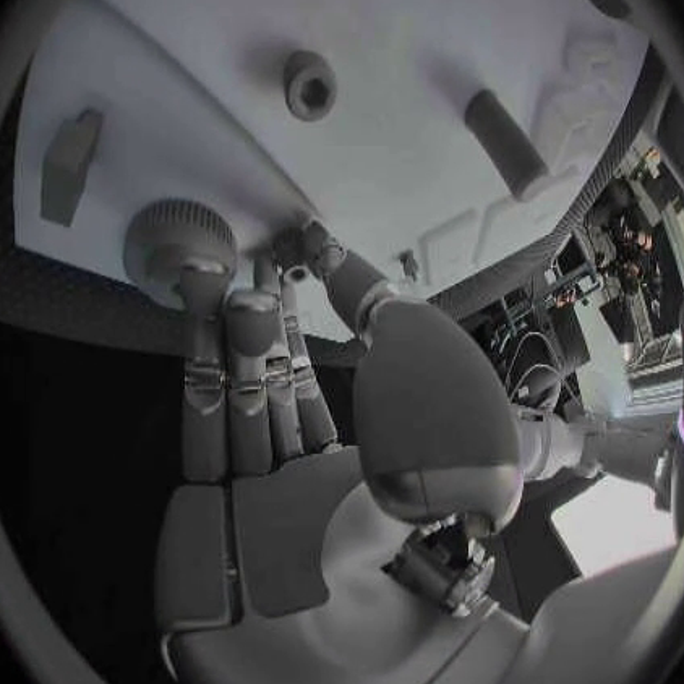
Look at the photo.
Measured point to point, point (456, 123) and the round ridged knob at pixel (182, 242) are 12cm apart.
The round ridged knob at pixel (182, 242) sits 7cm from the camera.
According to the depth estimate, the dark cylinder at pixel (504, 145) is 5cm from the camera.
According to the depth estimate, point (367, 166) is 8cm from the camera.
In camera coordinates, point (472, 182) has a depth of 11cm.
